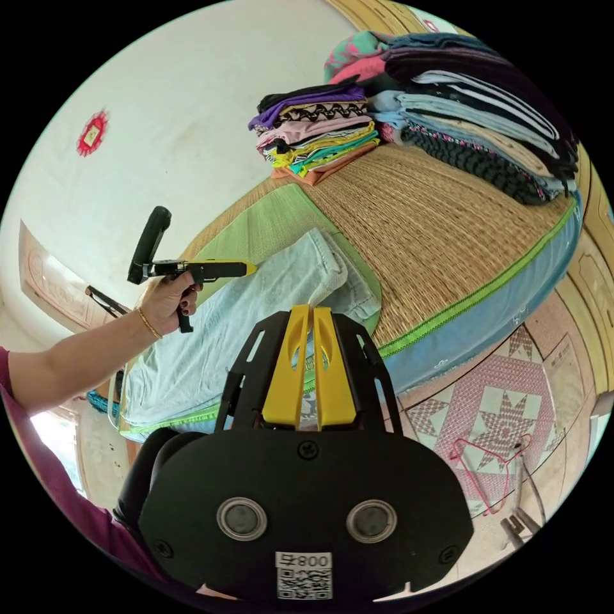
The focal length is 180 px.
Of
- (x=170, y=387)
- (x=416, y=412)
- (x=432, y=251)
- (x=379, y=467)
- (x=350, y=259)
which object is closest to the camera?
(x=379, y=467)

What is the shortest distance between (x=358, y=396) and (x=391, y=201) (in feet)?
1.44

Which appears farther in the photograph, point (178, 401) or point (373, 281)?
point (178, 401)

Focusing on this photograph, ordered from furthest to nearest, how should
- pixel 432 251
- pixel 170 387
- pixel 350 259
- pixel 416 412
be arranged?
pixel 416 412, pixel 170 387, pixel 350 259, pixel 432 251

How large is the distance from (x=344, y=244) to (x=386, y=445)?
0.36 metres

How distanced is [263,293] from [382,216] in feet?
1.03

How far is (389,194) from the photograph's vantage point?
1.187 ft

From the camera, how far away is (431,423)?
0.59 meters

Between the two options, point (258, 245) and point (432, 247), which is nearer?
point (432, 247)

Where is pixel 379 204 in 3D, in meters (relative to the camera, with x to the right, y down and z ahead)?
(0.164, -0.250, 0.358)

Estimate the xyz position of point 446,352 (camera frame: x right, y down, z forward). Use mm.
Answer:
(215, 63, 228)

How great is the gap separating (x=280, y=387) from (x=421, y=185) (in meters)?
0.51

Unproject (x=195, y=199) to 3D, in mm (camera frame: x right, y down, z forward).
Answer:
(-751, -737, 907)

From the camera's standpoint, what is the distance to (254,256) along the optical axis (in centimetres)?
52.1

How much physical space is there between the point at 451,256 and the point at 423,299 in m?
0.10

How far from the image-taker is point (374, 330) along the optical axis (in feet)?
0.80

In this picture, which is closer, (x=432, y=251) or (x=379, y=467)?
(x=379, y=467)

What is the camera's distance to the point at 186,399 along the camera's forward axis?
359 mm

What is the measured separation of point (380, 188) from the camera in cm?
38.9

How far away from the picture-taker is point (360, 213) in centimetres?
37.6

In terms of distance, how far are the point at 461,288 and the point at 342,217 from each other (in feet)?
1.05

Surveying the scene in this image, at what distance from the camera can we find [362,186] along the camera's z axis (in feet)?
1.40

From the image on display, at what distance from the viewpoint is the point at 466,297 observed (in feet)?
0.61
